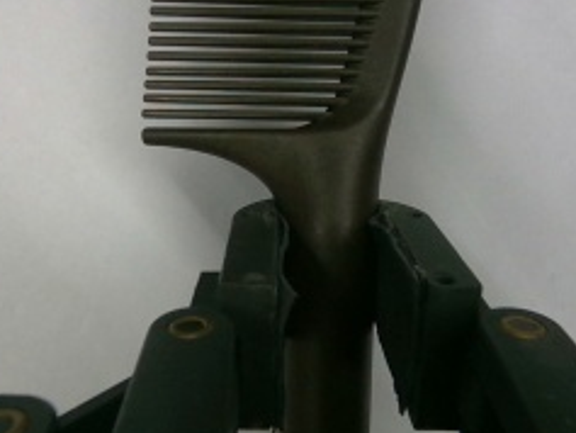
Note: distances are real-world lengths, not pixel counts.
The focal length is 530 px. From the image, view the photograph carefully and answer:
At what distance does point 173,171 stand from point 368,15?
2.54 inches

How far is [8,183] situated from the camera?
0.12m

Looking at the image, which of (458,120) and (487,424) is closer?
(487,424)

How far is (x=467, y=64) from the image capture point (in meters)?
0.14

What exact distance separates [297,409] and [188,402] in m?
0.04

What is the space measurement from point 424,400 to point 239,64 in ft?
0.18

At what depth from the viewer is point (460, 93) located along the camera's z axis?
0.14 meters

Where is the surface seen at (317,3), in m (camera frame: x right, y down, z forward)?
(0.004, -0.032, 0.080)

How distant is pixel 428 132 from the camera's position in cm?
13.6

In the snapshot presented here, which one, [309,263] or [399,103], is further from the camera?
[399,103]

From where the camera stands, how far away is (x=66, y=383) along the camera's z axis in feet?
0.41

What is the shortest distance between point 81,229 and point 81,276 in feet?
0.04

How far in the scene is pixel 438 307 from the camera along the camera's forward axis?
0.221ft

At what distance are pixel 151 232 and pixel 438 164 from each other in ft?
0.24

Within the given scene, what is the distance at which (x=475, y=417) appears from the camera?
0.07 metres

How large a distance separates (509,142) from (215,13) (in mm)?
92

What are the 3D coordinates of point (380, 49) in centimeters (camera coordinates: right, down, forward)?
(1.4, -2.5, 8.1)

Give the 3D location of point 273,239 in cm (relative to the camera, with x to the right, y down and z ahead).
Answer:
(-0.2, 0.3, 7.7)

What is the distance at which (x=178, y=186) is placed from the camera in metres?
0.13

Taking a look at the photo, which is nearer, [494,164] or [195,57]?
[195,57]

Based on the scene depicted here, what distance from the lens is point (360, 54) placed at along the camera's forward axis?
0.08m
